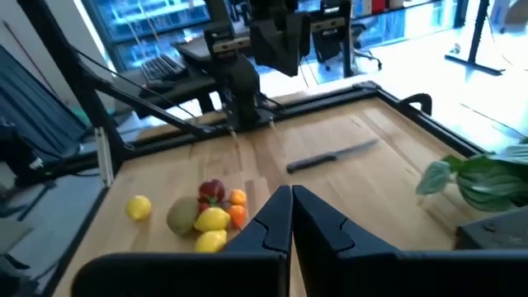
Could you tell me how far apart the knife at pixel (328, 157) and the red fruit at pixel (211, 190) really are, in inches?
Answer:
Approximately 9.5 in.
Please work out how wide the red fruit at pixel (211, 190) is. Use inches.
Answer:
The red fruit at pixel (211, 190): about 1.8 in.
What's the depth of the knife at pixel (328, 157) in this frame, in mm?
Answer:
That's 546 mm.
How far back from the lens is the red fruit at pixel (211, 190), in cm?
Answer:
About 48.1 cm from the camera.
